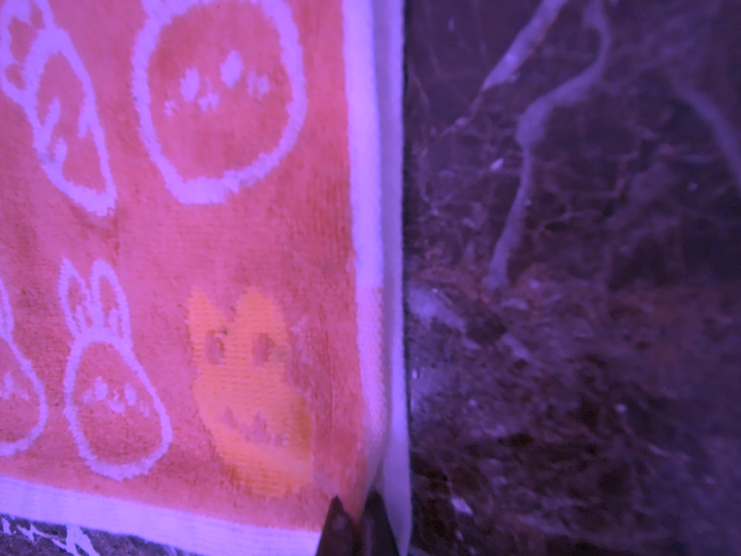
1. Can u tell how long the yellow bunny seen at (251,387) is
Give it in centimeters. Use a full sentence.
End to end, the yellow bunny seen at (251,387) spans about 5.2 cm.
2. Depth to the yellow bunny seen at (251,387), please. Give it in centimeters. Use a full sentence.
Relative to the camera, the yellow bunny seen at (251,387) sits at a depth of 10.2 cm.
